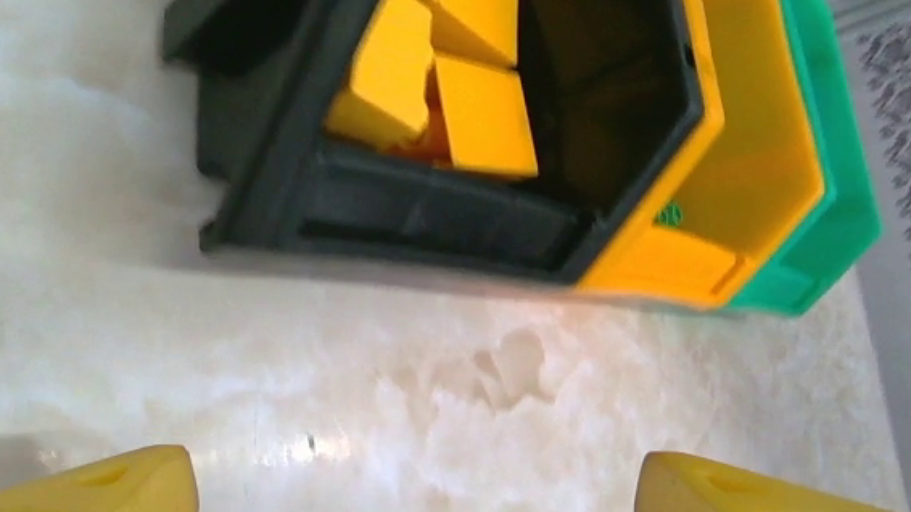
To protect a centred gripper from the orange bin at (744, 165), on which side should a bumper pad go, left or right?

right

To find the orange bin at (744, 165) in a copy of this photo flipped top-to-bottom, should you look on the right or left?

right

